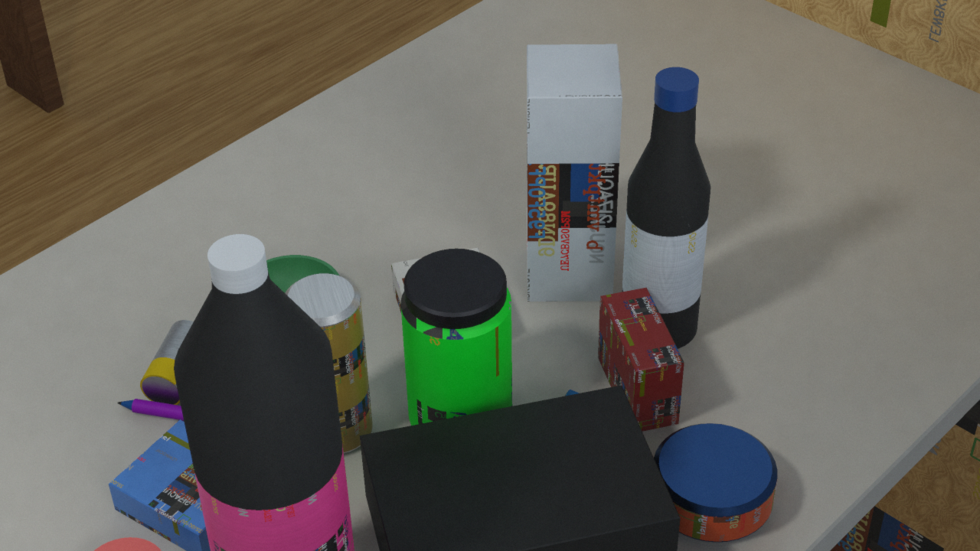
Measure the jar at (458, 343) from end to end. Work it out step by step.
Real span ≈ 11.7 cm
Edges: (452, 248), (463, 415)
Apparent span = sqrt((463 - 452)^2 + (415 - 248)^2) = 167 px
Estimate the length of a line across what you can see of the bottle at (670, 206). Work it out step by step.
Real span ≈ 5.8 cm
Edges: (627, 204), (708, 209)
Apparent span = sqrt((708 - 627)^2 + (209 - 204)^2) = 81 px
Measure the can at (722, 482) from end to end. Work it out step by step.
Real span ≈ 8.5 cm
Edges: (702, 424), (741, 537)
Apparent span = sqrt((741 - 702)^2 + (537 - 424)^2) = 120 px
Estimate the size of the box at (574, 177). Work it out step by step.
Real span ≈ 20.8 cm
Edges: (574, 44), (574, 301)
Apparent span = 301 - 44 = 257 px
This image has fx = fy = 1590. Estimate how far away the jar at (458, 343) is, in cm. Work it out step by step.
Distance = focal length * real span / apparent span = 1590 * 11.7 / 167 = 111.4 cm
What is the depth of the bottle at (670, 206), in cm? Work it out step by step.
Distance = focal length * real span / apparent span = 1590 * 5.8 / 81 = 113.9 cm
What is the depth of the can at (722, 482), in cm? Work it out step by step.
Distance = focal length * real span / apparent span = 1590 * 8.5 / 120 = 112.6 cm
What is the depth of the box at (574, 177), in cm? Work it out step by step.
Distance = focal length * real span / apparent span = 1590 * 20.8 / 257 = 128.7 cm
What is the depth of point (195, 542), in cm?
106.5
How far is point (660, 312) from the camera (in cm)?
119.4
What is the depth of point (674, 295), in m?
1.184
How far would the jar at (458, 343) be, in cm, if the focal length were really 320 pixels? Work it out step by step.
Distance = focal length * real span / apparent span = 320 * 11.7 / 167 = 22.4 cm
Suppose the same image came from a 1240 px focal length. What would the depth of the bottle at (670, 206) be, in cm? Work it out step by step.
Distance = focal length * real span / apparent span = 1240 * 5.8 / 81 = 88.8 cm
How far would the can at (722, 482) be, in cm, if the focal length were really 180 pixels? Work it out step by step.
Distance = focal length * real span / apparent span = 180 * 8.5 / 120 = 12.8 cm
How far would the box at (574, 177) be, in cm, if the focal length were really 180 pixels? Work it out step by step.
Distance = focal length * real span / apparent span = 180 * 20.8 / 257 = 14.6 cm
